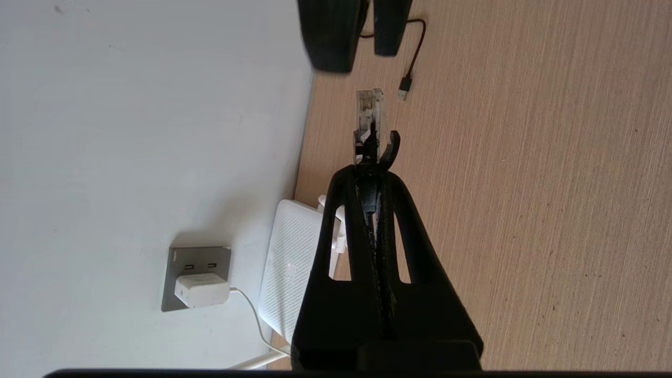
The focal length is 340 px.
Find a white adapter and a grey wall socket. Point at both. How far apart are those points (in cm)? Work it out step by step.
White adapter: at (202, 289), depth ~ 44.3 cm
Grey wall socket: at (181, 257), depth ~ 45.5 cm
Difference in the image plane ~ 5.1 cm
Depth difference = 45.5 - 44.3 = 1.2 cm
Straight-line distance = sqrt(difference in the image plane**2 + depth difference**2) = sqrt(5.1**2 + 1.2**2) = 5.2 cm
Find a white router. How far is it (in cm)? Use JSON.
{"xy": [288, 263], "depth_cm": 50.5}
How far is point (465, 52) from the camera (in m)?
0.38
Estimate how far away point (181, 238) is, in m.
0.46
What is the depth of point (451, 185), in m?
0.38
